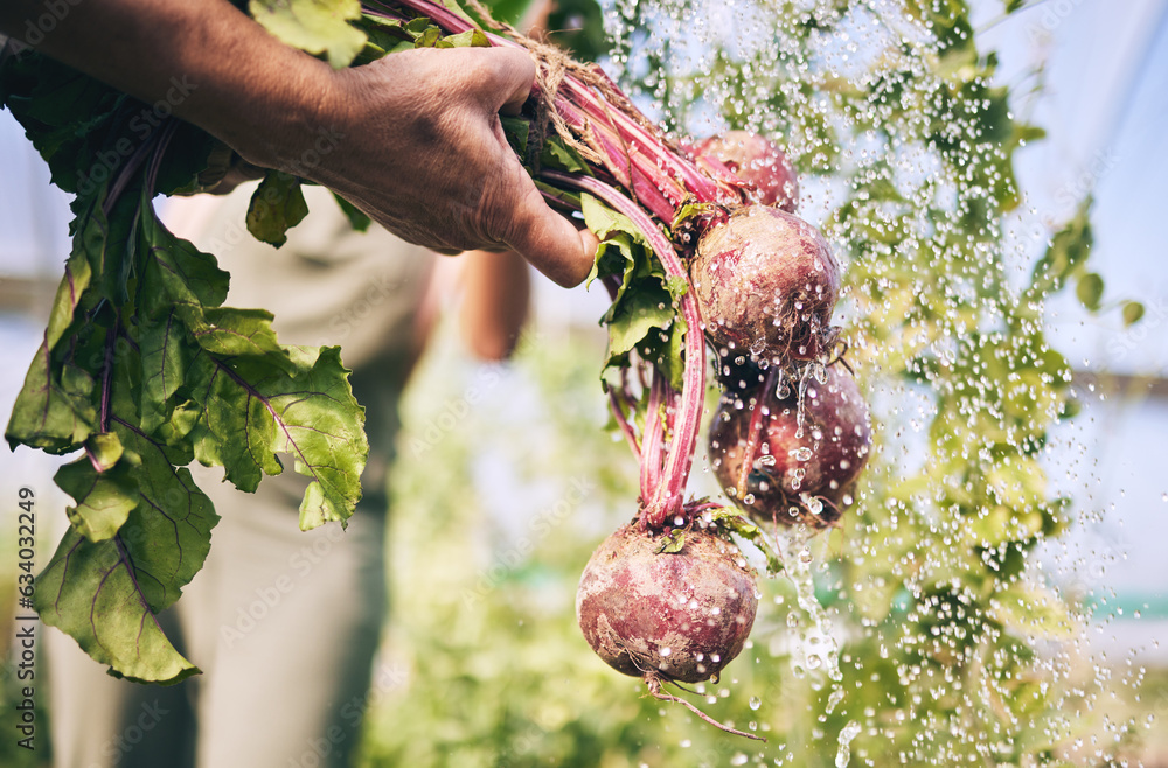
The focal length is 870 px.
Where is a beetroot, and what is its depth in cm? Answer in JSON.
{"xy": [667, 605], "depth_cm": 34.7}
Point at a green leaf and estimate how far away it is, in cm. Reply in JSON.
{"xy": [132, 570], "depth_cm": 33.3}
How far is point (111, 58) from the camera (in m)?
0.27
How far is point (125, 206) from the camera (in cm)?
34.1
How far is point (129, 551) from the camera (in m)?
0.33
